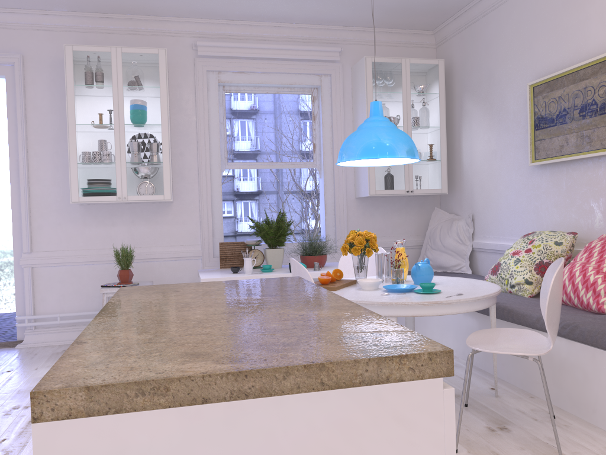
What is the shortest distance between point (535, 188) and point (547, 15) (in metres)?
1.27

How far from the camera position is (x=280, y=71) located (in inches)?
202

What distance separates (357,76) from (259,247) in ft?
6.33

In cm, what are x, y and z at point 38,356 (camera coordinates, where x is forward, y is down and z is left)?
(425, 105, 214)

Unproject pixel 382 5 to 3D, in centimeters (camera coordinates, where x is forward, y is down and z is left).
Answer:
(470, -199, -71)

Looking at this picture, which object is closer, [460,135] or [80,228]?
[80,228]

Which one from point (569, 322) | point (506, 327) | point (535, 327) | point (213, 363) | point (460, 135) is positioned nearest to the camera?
point (213, 363)

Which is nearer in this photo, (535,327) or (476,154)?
(535,327)

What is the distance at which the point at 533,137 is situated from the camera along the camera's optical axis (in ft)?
13.0

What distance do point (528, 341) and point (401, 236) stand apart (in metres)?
2.93

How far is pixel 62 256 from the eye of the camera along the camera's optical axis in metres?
4.68

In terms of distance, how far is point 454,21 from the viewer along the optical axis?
5069mm

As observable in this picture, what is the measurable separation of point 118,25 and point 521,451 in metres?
4.58

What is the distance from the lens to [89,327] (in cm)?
117

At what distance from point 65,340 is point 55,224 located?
1.04m

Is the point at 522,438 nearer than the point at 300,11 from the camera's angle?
Yes

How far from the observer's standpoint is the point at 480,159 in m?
4.79

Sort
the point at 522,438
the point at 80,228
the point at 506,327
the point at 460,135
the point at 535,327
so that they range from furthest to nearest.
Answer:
1. the point at 460,135
2. the point at 80,228
3. the point at 506,327
4. the point at 535,327
5. the point at 522,438

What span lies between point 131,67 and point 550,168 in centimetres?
345

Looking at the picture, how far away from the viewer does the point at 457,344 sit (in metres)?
3.84

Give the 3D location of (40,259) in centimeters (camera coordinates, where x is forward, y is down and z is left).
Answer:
(464, 29, 232)

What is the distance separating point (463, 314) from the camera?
12.3 feet

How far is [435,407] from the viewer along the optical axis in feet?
2.88
